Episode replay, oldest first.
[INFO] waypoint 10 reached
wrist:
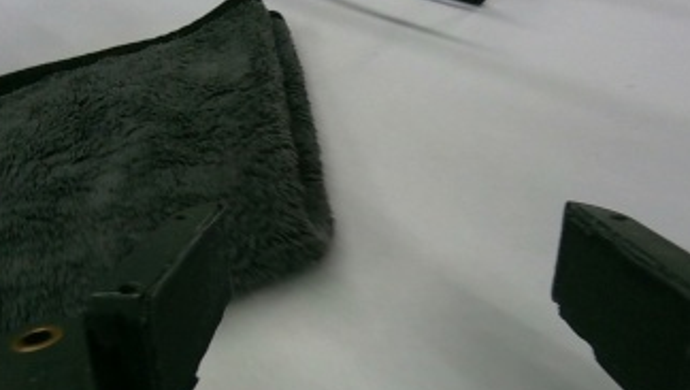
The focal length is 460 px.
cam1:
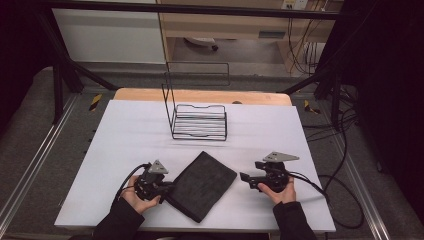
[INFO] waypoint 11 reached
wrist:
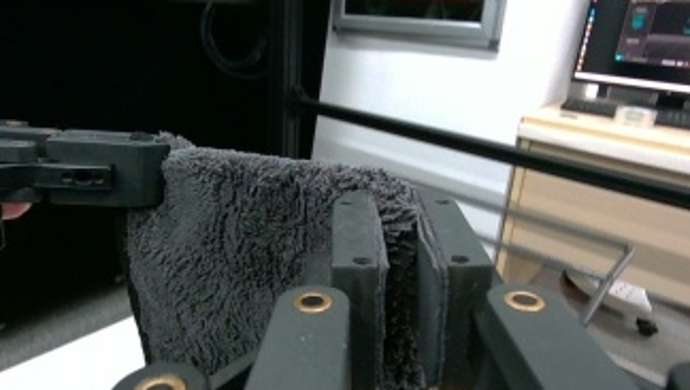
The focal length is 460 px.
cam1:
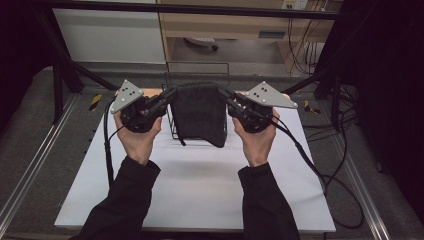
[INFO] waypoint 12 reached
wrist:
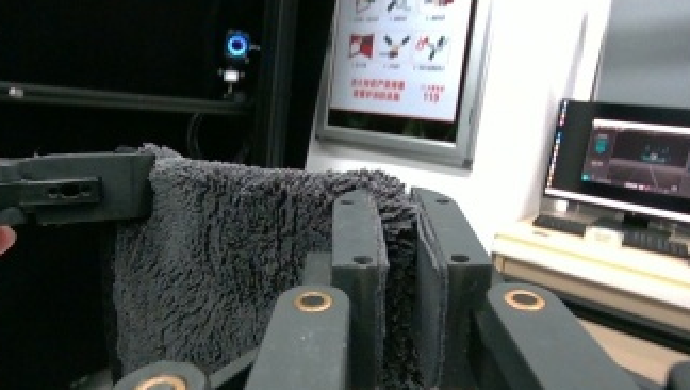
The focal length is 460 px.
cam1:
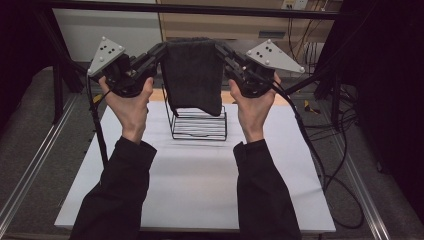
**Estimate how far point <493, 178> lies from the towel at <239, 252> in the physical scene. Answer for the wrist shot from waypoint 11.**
The vector from the towel at <239, 252> to point <493, 178> has a length of 1.388 metres.

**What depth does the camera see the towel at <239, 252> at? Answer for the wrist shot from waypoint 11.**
From the lens, the towel at <239, 252> is about 0.166 metres away.

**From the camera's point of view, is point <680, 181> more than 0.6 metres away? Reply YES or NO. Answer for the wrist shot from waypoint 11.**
YES

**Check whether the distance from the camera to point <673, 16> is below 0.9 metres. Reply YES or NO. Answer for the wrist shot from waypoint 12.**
NO

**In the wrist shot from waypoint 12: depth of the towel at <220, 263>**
Relative to the camera, the towel at <220, 263> sits at a depth of 0.163 metres.

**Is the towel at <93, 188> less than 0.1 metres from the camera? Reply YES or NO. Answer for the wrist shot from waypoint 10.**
NO

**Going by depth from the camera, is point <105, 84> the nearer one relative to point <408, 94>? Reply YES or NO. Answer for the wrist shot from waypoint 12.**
YES

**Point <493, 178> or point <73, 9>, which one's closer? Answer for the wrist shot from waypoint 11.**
Of point <73, 9> and point <493, 178>, nearest the camera position is point <73, 9>.

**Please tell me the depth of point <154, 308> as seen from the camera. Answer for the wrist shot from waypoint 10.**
The range from the camera to point <154, 308> is 0.067 metres.

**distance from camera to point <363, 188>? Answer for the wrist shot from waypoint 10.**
The scene depth at point <363, 188> is 0.174 metres.

